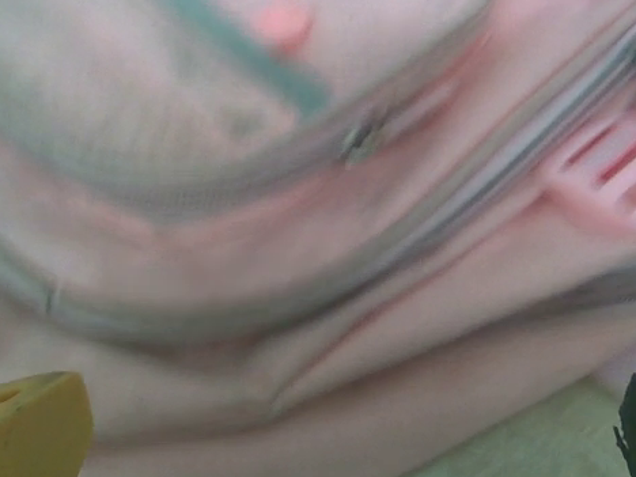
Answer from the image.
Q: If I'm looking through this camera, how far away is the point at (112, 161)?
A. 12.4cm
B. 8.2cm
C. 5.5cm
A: A
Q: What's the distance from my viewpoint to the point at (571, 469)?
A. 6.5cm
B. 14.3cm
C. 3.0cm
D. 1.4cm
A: B
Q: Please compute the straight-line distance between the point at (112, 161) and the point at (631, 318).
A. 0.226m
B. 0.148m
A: B
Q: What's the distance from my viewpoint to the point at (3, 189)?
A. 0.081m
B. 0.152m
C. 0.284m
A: B
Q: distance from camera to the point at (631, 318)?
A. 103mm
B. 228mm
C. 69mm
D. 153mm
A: D
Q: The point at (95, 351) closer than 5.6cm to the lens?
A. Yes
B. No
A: B
